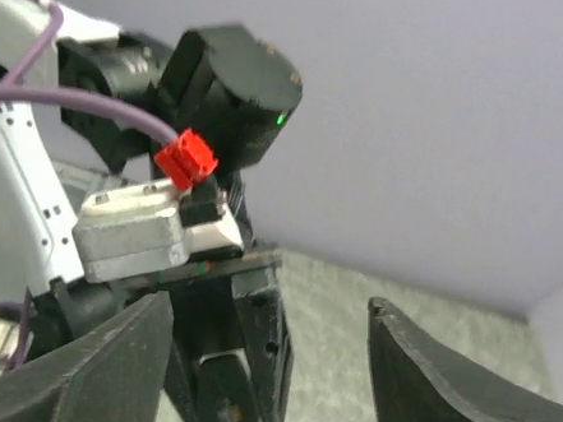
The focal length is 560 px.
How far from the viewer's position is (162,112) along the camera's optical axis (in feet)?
1.042

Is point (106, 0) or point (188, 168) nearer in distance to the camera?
point (188, 168)

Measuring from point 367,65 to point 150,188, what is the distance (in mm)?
518

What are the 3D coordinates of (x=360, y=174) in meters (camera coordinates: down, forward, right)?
(-0.053, 0.805, 0.114)

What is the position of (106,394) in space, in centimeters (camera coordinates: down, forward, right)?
(3.2, 9.6, -3.1)

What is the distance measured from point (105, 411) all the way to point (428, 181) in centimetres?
76.1

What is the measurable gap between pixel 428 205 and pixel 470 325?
0.240 meters

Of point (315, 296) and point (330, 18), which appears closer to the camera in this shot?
point (330, 18)

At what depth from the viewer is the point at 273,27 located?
2.180 feet

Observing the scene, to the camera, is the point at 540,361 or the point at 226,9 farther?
the point at 540,361

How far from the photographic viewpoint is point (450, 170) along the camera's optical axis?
0.796 m

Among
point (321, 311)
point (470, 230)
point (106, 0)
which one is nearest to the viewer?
point (106, 0)

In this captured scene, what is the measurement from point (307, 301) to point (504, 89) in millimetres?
398

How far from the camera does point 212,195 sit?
0.738 ft

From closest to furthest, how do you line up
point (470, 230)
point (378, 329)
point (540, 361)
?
point (378, 329), point (470, 230), point (540, 361)

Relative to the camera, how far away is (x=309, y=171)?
31.73 inches

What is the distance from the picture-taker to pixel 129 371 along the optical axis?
0.360ft

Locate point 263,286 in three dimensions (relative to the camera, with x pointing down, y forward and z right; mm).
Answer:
(36, 262, -9)

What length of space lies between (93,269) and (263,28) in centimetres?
51.3

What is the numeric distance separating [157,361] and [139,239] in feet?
0.291

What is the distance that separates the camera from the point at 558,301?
963 mm

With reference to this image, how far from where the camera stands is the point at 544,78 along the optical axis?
2.279 ft

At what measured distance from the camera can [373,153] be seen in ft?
2.564
